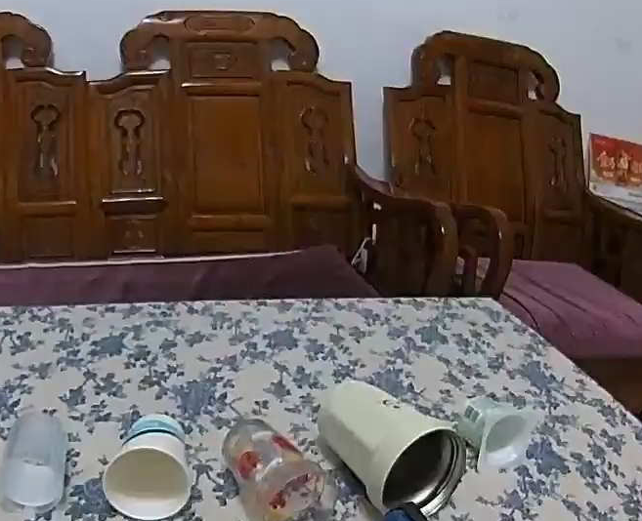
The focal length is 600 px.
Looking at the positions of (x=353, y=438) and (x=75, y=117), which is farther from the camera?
(x=75, y=117)

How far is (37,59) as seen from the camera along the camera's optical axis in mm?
1400

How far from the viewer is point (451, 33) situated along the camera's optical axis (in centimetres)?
168.1

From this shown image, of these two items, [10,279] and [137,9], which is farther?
[137,9]

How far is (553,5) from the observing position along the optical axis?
1767mm

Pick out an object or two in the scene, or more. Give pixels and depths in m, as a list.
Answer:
- frosted plastic cup (33, 462): 0.429 m
- carved wooden bench (41, 170): 1.418 m
- small pale green cup (495, 430): 0.568 m
- cream steel-lined tumbler (393, 458): 0.453 m
- white paper cup (149, 469): 0.438 m

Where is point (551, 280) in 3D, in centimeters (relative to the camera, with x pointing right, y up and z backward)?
(62.8, -3.4, -153.7)

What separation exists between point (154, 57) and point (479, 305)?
1030 mm

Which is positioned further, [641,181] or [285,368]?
[641,181]

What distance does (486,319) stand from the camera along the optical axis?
96.9 cm

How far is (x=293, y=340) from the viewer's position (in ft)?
2.666

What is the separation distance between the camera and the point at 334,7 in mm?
1600

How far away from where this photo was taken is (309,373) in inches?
28.66

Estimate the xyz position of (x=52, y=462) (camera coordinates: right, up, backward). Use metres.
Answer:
(-0.218, -0.168, -0.439)

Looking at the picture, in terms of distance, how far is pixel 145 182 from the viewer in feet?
4.898

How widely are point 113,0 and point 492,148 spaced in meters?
1.138

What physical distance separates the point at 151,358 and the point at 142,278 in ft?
2.035

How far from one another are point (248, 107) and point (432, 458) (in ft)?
4.002
